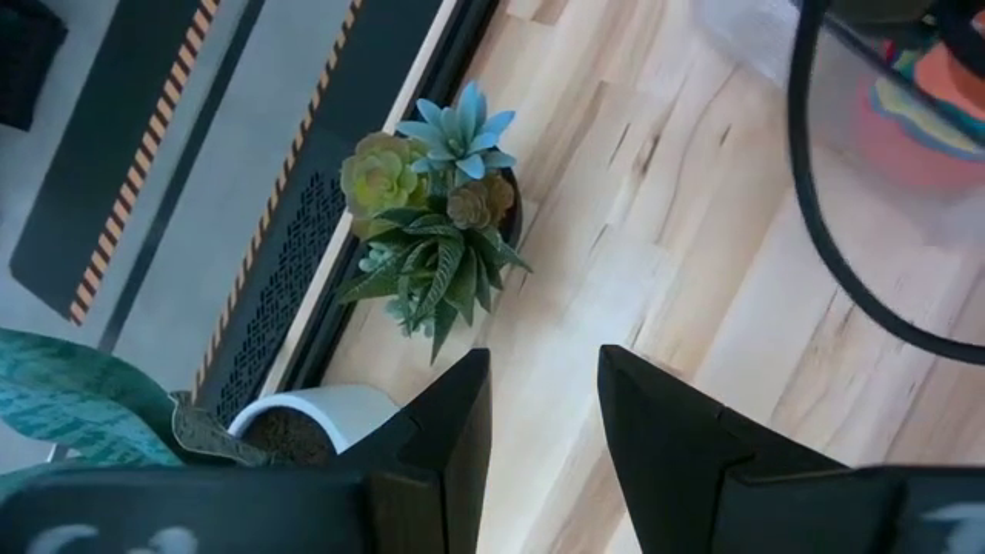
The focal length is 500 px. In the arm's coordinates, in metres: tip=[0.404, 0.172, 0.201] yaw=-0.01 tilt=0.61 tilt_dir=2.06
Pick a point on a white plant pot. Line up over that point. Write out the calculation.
White plant pot: pixel (331, 419)
Where the gripper would land: (626, 371)
Gap right in the picture ≈ -0.160 m
Gap up in the picture ≈ -0.027 m
Picture right, in the arm's axes = (cos(yaw), sin(yaw)) = (cos(-0.01), sin(-0.01)) = (1.000, -0.010)
Picture up, in the arm's axes = (-sin(yaw), cos(yaw)) = (0.010, 1.000)
Move = gap right × picture right + gap up × picture up = -0.160 × (1.000, -0.010) + (-0.027) × (0.010, 1.000) = (-0.160, -0.025) m
New position = tip + move = (0.404, 0.172) + (-0.160, -0.025) = (0.244, 0.147) m
Distance to move = √((-0.160)² + (-0.025)²) = 0.162 m
Lined up already (within 0.02 m)? 0.162 ≥ 0.02, so no
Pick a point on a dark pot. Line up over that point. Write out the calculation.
Dark pot: pixel (514, 217)
Where the gripper would land: (626, 371)
Gap right in the picture ≈ -0.050 m
Gap up in the picture ≈ 0.084 m
Picture right, in the arm's axes = (cos(yaw), sin(yaw)) = (cos(-0.01), sin(-0.01)) = (1.000, -0.010)
Picture up, in the arm's axes = (-sin(yaw), cos(yaw)) = (0.010, 1.000)
Move = gap right × picture right + gap up × picture up = -0.050 × (1.000, -0.010) + 0.084 × (0.010, 1.000) = (-0.049, 0.085) m
New position = tip + move = (0.404, 0.172) + (-0.049, 0.085) = (0.355, 0.257) m
Distance to move = √((-0.049)² + 0.085²) = 0.098 m
Lined up already (within 0.02 m)? 0.098 ≥ 0.02, so no
